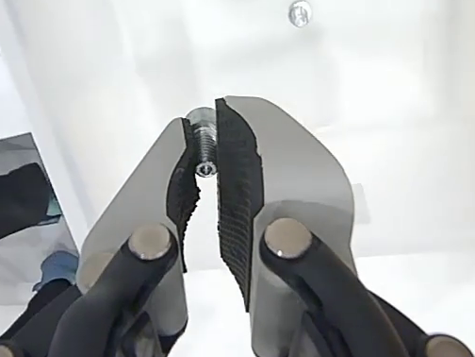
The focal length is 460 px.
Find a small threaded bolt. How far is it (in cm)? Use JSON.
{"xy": [202, 120], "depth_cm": 13.0}
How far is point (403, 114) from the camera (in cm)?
26.1
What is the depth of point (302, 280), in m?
0.08
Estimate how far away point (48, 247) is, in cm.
122.3
